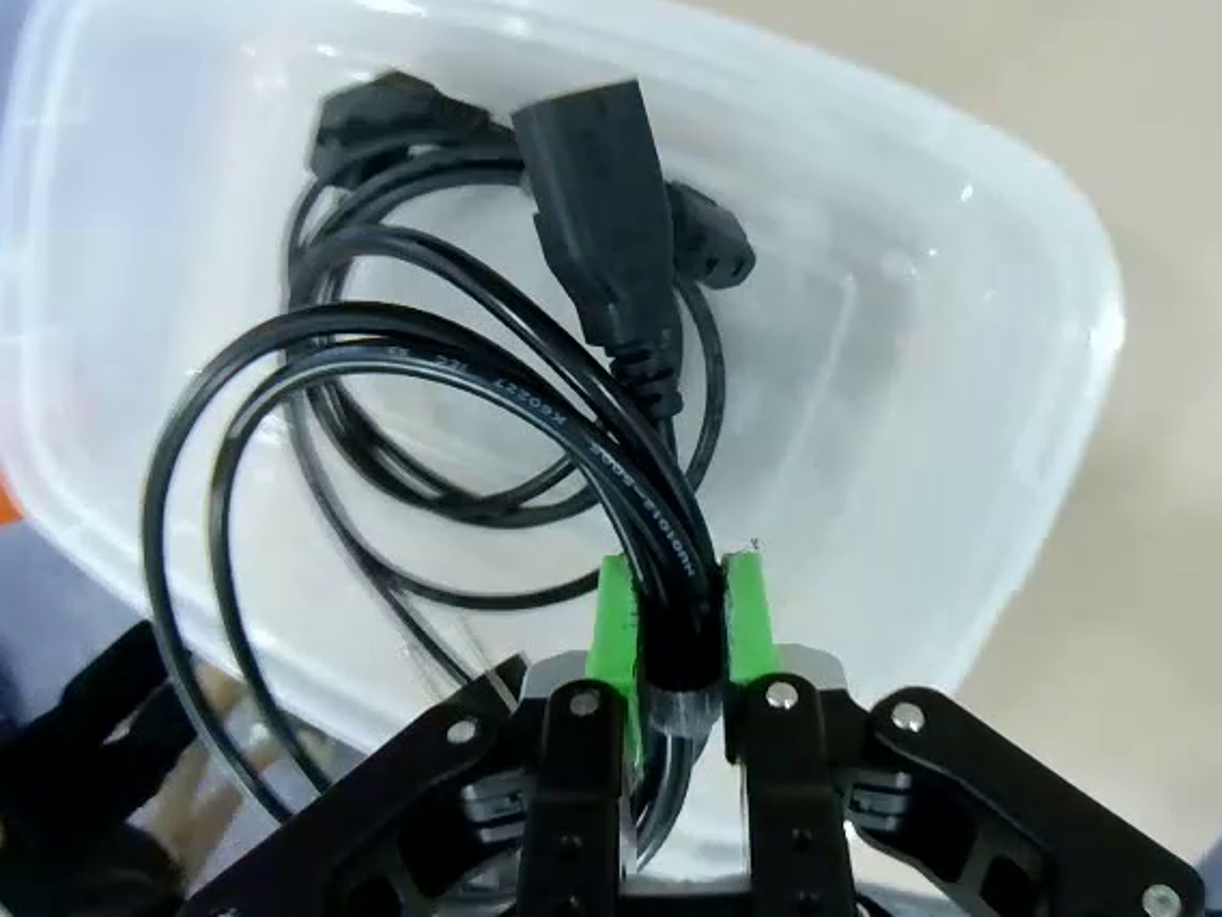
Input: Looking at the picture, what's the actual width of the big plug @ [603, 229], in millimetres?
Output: 20mm
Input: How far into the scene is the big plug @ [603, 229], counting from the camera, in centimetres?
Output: 12.3cm
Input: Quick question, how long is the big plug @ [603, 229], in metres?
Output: 0.059m
